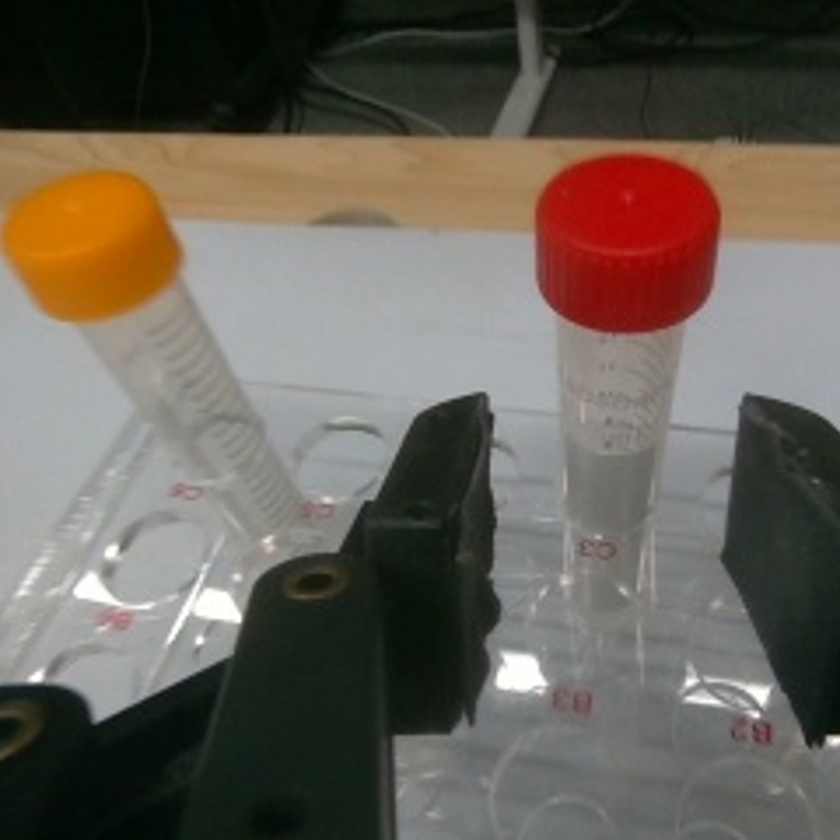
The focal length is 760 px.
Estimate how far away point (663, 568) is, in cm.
18.7
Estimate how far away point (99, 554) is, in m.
0.209
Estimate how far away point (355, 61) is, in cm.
175.6
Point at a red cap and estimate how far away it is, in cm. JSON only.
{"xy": [628, 208], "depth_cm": 8.2}
